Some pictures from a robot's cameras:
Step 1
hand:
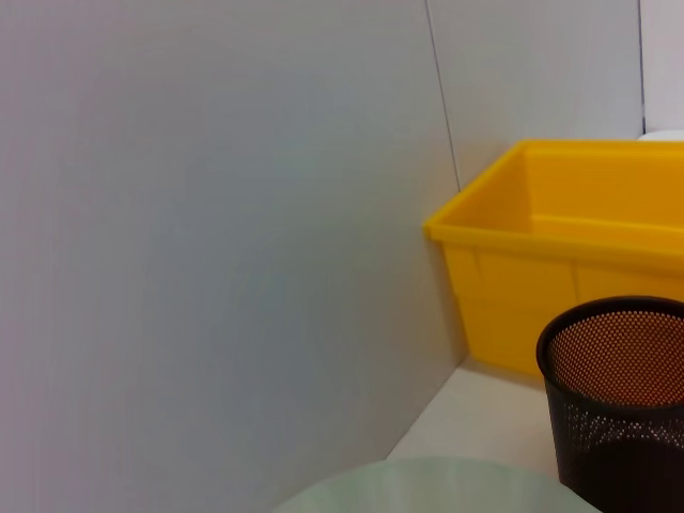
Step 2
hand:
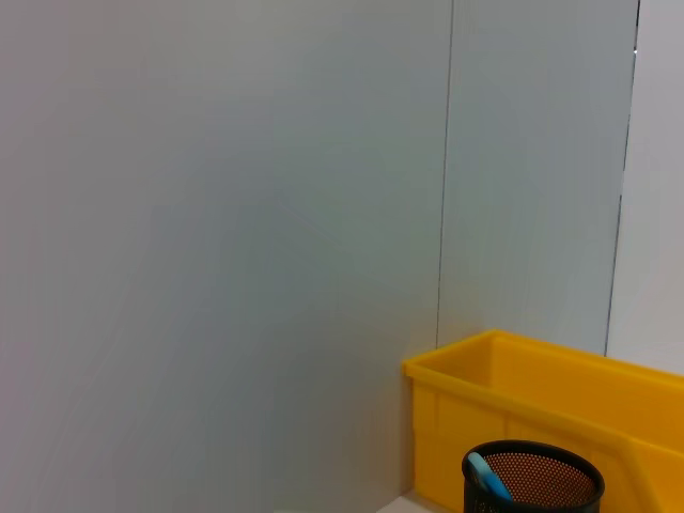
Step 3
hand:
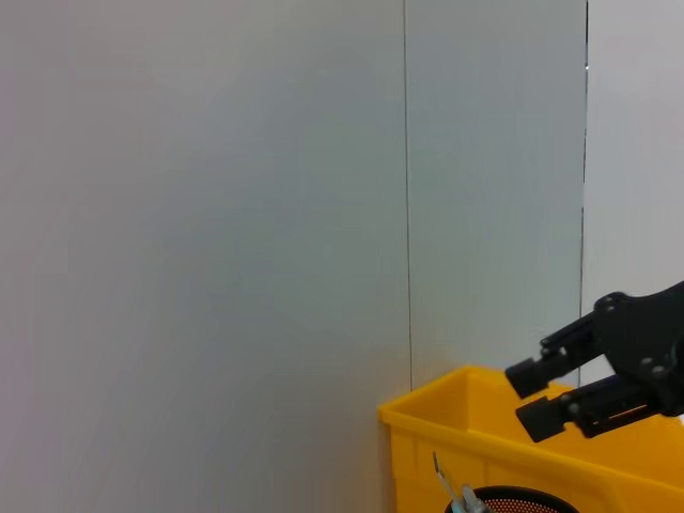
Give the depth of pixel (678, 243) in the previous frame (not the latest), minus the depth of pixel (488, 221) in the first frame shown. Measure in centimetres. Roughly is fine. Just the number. 34
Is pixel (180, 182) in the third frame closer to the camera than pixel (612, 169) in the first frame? yes
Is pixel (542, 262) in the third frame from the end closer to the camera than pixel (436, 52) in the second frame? yes
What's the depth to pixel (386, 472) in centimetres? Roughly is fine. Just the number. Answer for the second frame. 54
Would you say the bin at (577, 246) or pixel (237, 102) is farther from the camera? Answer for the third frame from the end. bin at (577, 246)
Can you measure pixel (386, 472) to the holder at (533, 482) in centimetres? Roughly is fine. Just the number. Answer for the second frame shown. 14
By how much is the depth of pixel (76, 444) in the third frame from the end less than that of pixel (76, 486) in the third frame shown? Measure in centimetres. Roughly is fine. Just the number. 8
